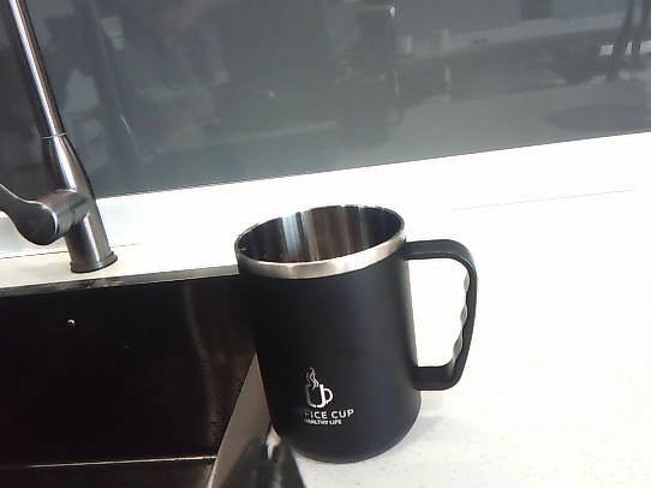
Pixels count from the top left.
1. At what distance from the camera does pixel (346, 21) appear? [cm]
approx. 55.7cm
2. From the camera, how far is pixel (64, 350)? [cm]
approx. 54.0cm
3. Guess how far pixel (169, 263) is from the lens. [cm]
approx. 56.5cm
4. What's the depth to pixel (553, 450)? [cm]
approx. 26.0cm
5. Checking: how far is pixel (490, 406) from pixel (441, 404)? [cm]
approx. 2.6cm
